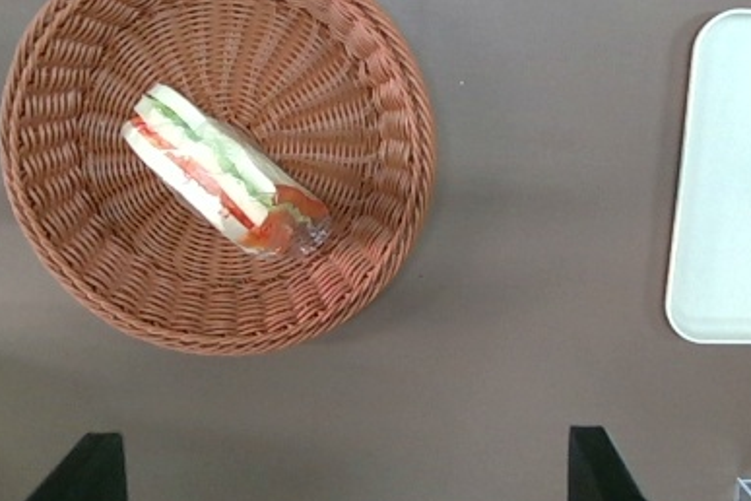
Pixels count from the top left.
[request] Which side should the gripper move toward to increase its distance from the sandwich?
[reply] right
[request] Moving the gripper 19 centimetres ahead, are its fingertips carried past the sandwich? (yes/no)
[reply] no
